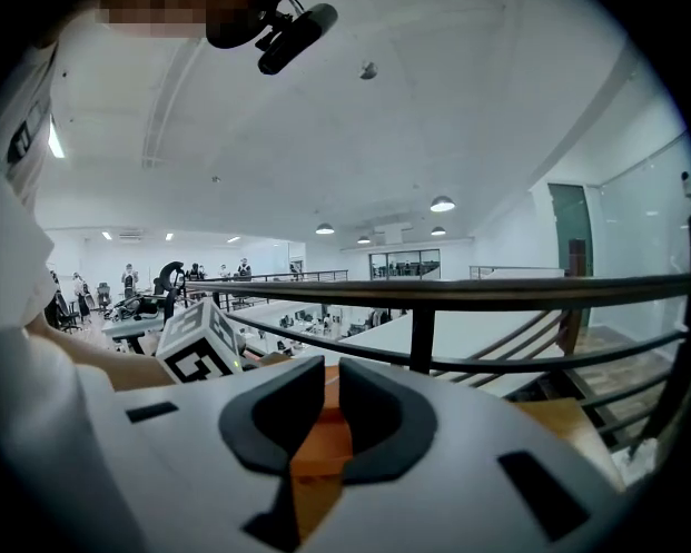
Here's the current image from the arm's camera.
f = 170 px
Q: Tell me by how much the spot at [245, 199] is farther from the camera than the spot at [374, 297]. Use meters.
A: 3.24 meters.
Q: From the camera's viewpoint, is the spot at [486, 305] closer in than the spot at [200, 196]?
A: Yep.
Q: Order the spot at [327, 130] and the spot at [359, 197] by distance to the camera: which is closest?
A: The spot at [327, 130].
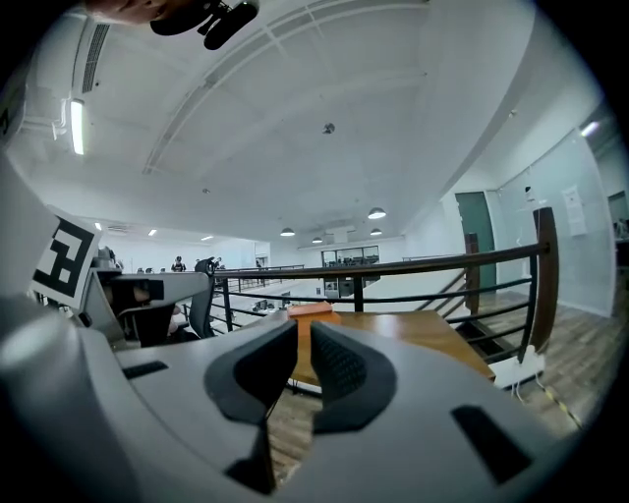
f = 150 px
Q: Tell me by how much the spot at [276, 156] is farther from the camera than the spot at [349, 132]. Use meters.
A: 0.53 meters.
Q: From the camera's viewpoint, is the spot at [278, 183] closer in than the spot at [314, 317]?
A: Nope.
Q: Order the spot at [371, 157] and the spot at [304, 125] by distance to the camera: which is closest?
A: The spot at [304, 125].
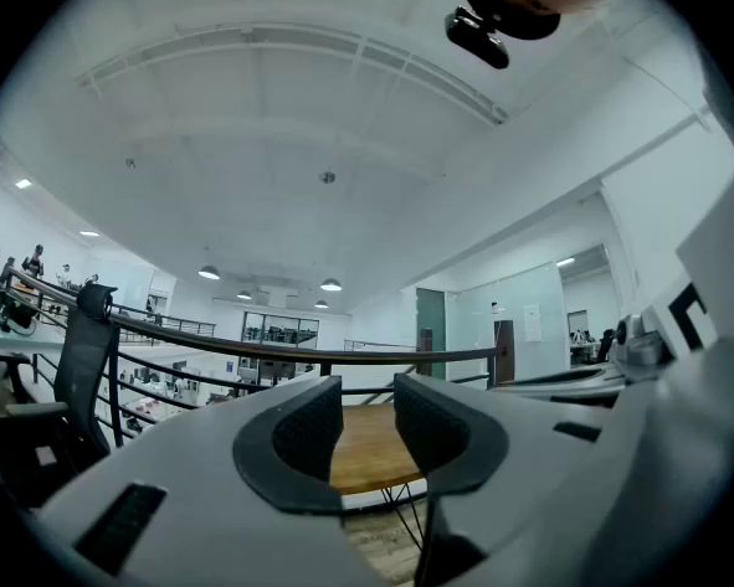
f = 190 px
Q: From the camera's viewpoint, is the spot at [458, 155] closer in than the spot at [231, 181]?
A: Yep.
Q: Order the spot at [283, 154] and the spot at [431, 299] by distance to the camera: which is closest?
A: The spot at [283, 154].
